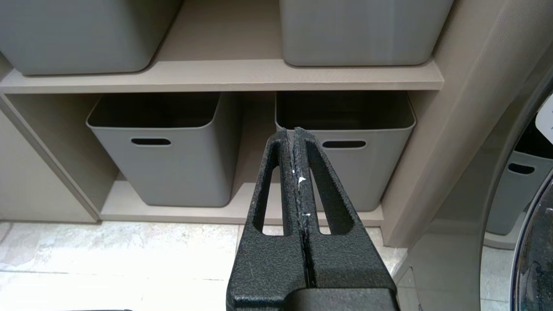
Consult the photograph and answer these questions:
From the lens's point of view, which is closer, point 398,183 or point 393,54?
point 393,54

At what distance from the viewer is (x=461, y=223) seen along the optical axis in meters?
0.43

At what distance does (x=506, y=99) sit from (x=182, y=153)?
0.55 metres

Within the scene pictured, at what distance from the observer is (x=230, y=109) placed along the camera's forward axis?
74.3 centimetres

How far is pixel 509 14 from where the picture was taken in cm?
35.2

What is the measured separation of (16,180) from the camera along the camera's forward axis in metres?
0.68

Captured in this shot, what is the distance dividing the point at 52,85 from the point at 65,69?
0.04 meters

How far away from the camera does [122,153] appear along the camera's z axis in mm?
655

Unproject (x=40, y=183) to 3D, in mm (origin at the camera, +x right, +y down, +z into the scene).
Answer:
(-533, 63, 686)

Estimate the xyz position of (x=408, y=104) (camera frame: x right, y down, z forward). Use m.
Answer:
(0.247, -0.096, 0.601)

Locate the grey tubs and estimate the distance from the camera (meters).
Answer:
(162, 153), 0.648 meters

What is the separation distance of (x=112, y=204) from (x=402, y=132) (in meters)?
0.74

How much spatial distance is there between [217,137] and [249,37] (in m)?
0.20

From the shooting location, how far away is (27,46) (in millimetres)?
469

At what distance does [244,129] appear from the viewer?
38.71 inches

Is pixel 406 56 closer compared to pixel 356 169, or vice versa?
pixel 406 56

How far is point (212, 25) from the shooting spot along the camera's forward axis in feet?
2.02

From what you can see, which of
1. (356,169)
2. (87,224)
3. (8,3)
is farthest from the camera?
(87,224)
